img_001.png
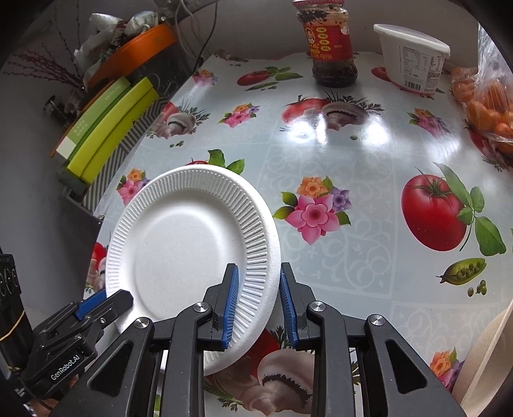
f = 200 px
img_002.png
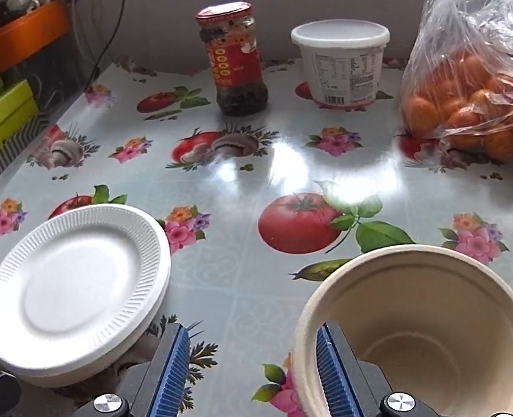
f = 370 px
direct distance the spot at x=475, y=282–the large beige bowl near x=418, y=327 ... 2 inches
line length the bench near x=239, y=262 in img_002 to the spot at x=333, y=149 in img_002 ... 6 inches
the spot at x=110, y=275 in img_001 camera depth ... 6 inches
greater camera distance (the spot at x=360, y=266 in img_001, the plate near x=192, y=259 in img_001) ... the plate near x=192, y=259 in img_001
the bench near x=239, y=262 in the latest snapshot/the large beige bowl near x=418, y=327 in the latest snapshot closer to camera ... the large beige bowl
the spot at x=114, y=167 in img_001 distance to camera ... 13 inches
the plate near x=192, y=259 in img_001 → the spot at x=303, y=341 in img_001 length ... 4 inches
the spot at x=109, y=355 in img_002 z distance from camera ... 8 inches
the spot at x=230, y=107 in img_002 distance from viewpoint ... 17 inches
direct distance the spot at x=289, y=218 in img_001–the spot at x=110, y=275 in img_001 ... 7 inches
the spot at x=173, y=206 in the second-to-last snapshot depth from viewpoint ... 7 inches
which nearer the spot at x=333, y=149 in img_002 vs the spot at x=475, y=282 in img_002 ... the spot at x=475, y=282 in img_002
